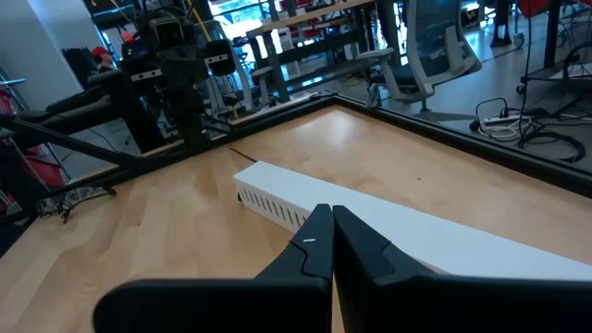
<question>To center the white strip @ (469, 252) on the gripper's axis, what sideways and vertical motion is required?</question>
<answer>right by 10.8 centimeters / down by 7.3 centimeters</answer>
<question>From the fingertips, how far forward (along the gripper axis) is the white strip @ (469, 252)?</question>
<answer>7.8 centimeters</answer>
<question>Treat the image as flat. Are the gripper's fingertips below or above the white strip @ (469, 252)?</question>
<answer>above</answer>
